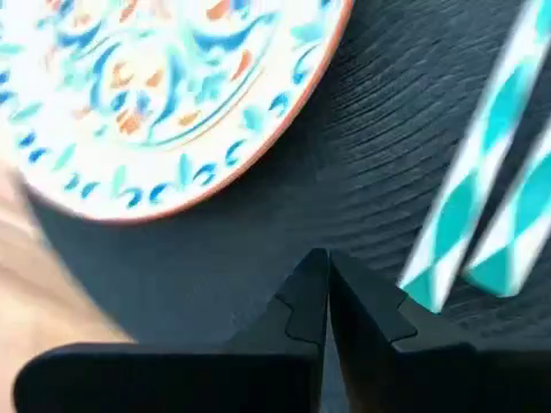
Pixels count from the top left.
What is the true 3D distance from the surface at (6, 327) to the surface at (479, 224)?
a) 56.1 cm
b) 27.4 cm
b

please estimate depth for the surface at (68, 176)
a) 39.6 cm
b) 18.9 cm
b

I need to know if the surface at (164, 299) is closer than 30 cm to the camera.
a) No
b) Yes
b

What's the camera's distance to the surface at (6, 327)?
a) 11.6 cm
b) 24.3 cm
b

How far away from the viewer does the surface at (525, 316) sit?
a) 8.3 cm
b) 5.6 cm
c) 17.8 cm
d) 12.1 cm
d

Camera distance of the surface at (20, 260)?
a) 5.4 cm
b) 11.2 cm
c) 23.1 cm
c

